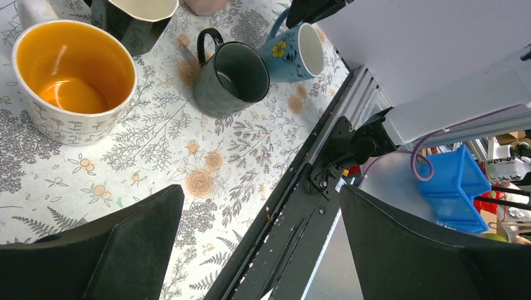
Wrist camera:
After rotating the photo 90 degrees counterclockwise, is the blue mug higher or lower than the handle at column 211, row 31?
higher
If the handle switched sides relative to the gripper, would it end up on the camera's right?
yes
